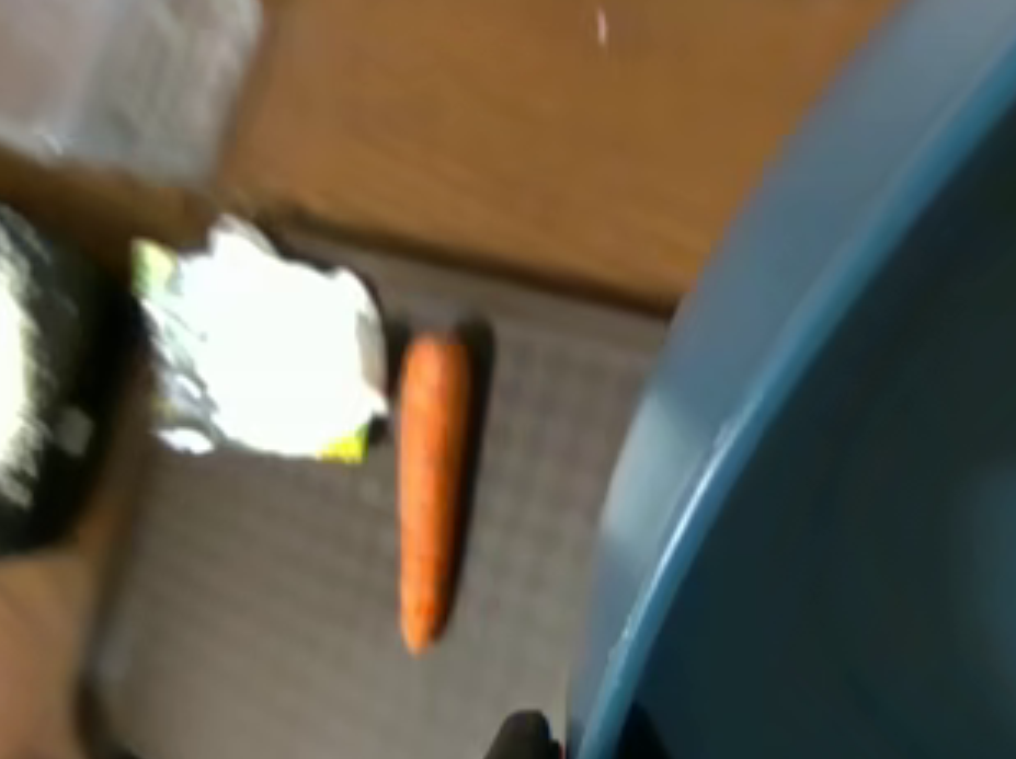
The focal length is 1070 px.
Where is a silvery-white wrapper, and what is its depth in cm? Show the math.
Pixel: (264, 323)
Endpoints: (259, 231), (259, 448)
Size in pixels = 448 - 231 = 217 px
Physical size: about 10.5 cm
Distance from the camera = focal length * physical size / size in pixels = 1070 * 10.5 / 217 = 51.8 cm
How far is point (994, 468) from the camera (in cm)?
12.8
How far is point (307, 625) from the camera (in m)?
0.509
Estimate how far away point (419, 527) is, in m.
0.456
